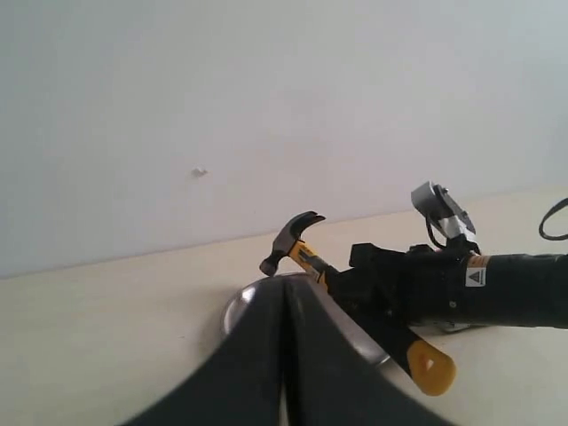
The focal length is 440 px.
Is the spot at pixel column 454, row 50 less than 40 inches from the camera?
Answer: Yes
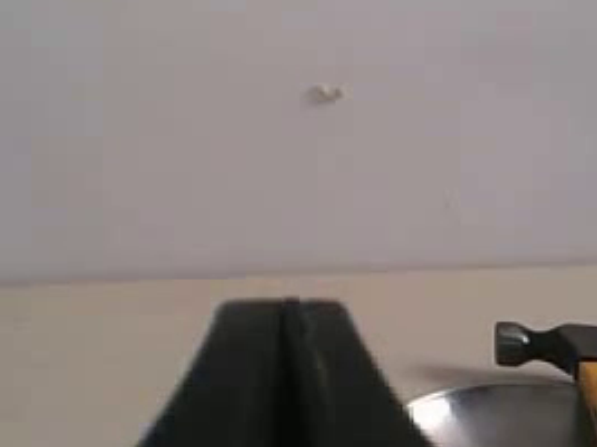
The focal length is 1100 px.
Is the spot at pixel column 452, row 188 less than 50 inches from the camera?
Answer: Yes
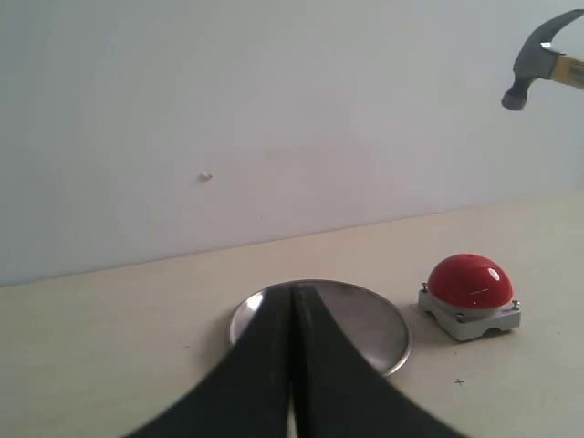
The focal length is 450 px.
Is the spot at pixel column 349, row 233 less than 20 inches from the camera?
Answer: No
